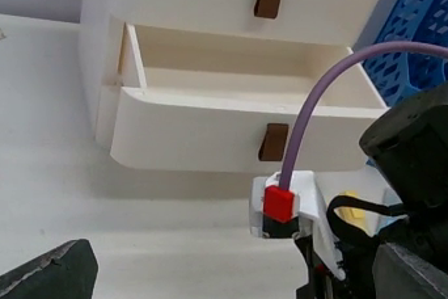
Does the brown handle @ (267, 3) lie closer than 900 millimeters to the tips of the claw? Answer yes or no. Yes
